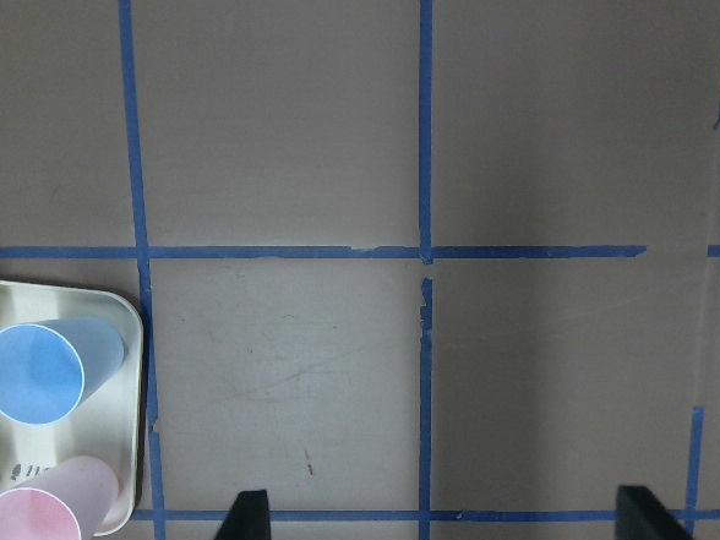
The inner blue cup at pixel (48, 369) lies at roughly 46.3 cm from the camera.
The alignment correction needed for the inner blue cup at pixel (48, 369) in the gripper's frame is 29.7 cm left and 3.5 cm down.
